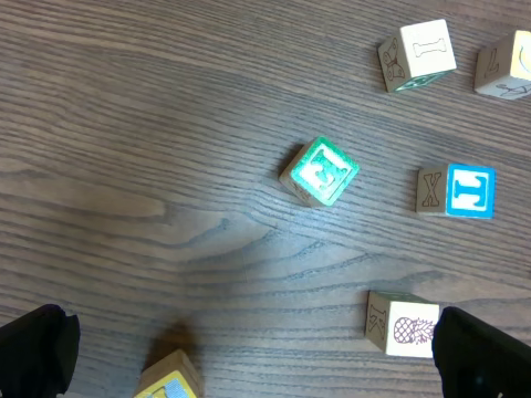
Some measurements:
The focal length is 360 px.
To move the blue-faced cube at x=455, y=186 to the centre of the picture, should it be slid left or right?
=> left
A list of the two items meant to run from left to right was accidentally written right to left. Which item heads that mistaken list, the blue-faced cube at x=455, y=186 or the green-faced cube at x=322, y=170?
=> the blue-faced cube
